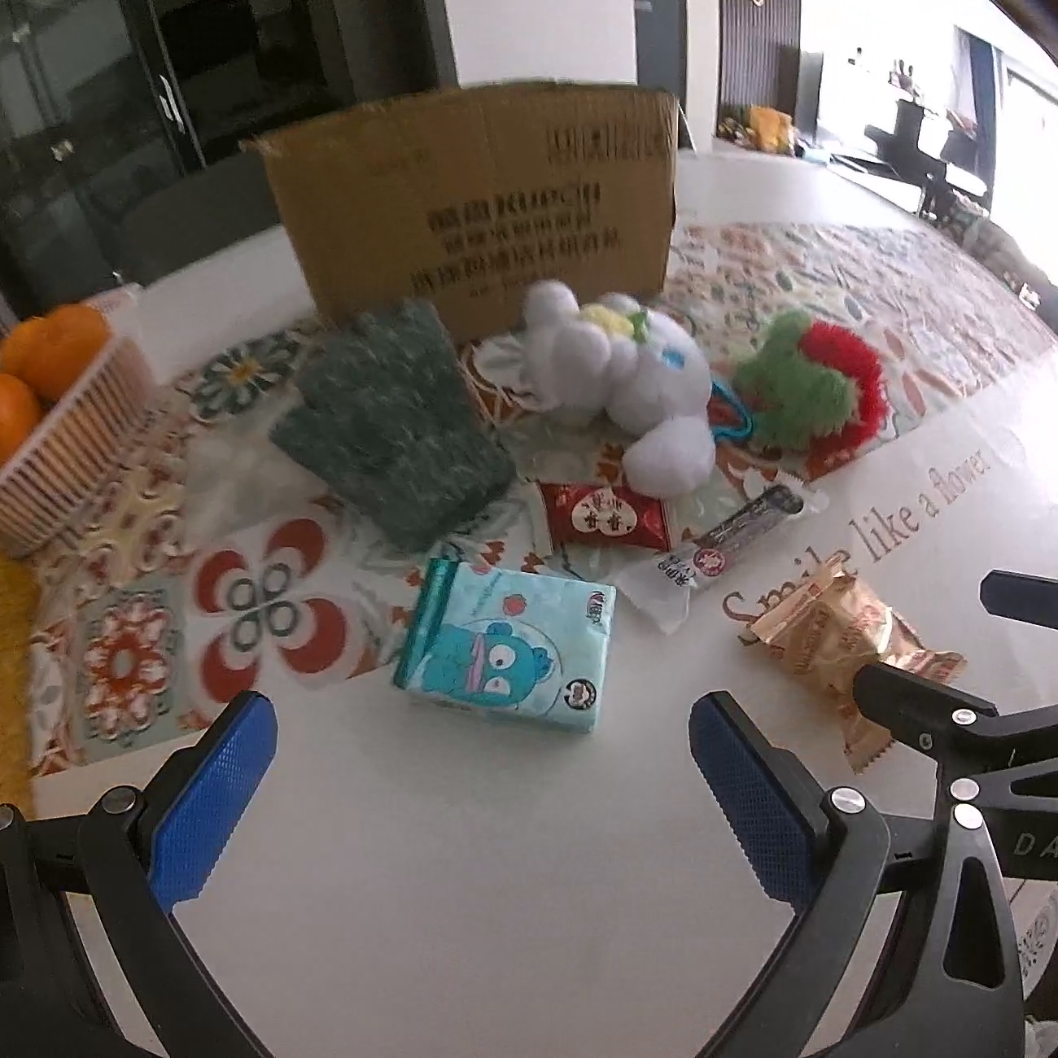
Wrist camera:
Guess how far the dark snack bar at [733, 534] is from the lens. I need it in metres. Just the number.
0.191

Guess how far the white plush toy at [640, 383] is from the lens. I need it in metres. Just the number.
0.199

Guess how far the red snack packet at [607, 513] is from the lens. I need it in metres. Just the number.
0.200

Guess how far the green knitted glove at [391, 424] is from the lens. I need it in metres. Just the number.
0.215

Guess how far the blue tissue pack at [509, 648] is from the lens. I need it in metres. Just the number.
0.166

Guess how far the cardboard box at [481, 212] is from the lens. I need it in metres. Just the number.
0.217

